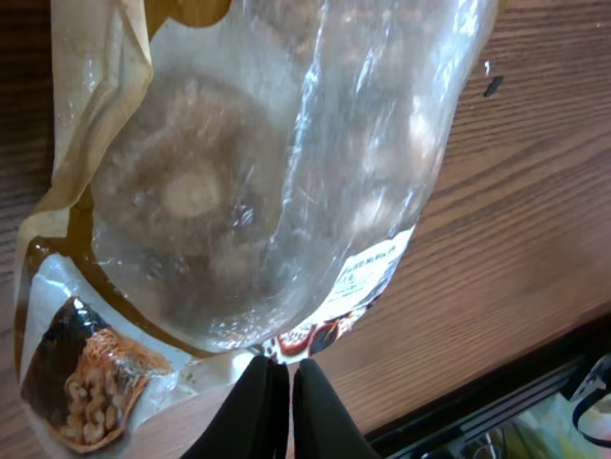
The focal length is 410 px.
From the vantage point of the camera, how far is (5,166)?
0.096 m

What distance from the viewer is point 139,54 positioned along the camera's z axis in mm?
88

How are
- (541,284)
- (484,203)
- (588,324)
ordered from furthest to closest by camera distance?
1. (588,324)
2. (541,284)
3. (484,203)

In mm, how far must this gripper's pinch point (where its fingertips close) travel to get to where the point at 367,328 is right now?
119

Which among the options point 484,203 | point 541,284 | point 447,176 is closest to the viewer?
point 447,176

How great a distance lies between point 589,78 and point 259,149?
0.501 feet

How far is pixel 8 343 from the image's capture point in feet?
0.400

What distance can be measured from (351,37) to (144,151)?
0.199ft

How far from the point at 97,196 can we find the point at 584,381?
41.8 centimetres

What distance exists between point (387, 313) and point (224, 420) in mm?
155

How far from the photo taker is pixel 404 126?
0.129m

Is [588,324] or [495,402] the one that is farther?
[588,324]

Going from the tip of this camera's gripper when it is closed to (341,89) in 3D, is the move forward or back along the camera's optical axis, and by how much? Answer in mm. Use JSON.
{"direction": "forward", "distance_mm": 19}

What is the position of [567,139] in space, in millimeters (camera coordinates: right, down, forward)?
(120, -41, 194)

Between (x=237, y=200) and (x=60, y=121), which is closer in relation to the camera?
(x=60, y=121)

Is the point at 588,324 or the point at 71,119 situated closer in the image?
the point at 71,119

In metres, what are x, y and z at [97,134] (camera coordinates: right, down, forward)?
(-0.048, -0.022, 0.093)

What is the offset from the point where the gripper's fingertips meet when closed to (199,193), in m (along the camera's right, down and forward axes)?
(-0.022, -0.044, 0.013)

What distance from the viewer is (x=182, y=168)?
0.104 meters

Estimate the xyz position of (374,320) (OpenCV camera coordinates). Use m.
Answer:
(0.034, 0.045, 0.207)

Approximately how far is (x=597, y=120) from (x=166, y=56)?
7.77 inches

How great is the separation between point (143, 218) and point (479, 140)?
0.131 m

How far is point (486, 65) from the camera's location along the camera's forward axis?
0.147 metres

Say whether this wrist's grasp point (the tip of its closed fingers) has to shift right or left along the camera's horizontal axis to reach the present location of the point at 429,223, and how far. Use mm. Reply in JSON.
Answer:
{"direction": "right", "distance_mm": 59}

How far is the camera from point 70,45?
8.5cm

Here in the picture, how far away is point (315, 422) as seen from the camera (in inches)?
2.52

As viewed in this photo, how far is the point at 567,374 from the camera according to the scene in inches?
14.31
